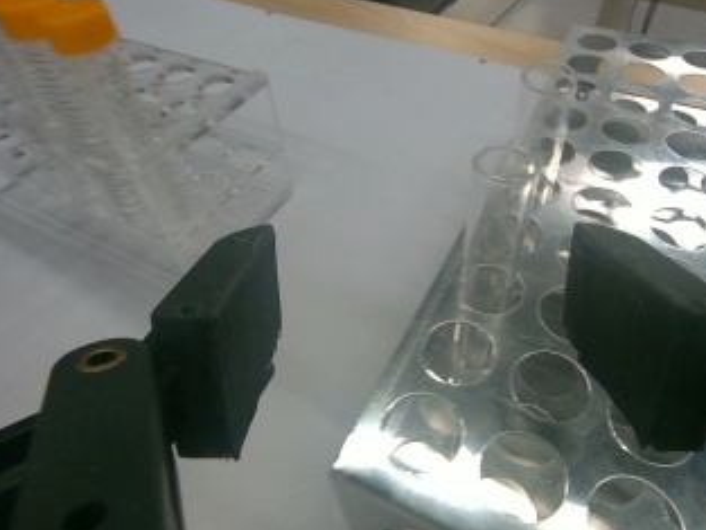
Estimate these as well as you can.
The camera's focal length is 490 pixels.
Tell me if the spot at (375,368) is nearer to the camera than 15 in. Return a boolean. true
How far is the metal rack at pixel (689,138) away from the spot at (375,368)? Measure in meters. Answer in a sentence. In the real scene, the metal rack at pixel (689,138) and the spot at (375,368) are separated by 0.151 m, point to point.
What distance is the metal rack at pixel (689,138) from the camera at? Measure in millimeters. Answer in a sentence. From where the picture was taken, the metal rack at pixel (689,138) is about 174 mm away.
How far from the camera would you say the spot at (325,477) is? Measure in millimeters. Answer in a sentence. Relative to the camera, the spot at (325,477) sits at a depth of 179 mm.
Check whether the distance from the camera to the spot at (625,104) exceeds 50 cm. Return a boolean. false
